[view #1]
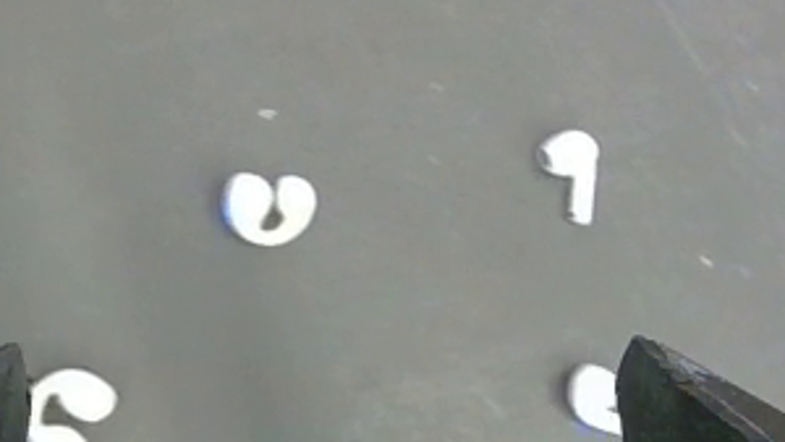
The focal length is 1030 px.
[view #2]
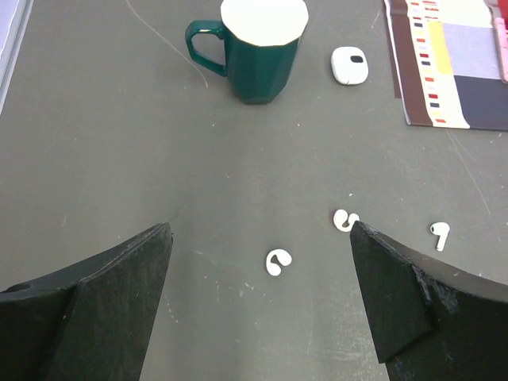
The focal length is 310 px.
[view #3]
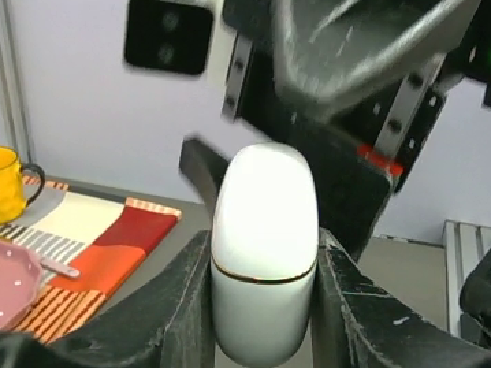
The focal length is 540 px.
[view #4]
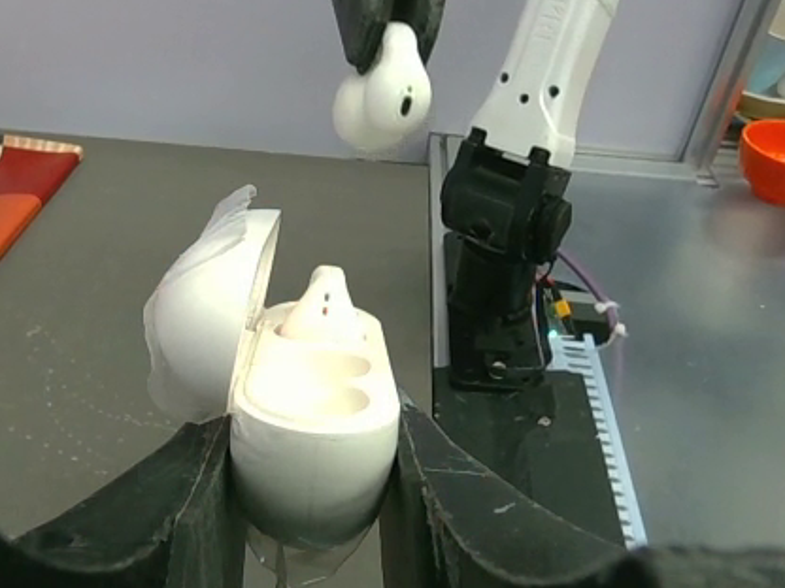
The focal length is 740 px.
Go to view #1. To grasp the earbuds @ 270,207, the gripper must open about 0.02 meters.
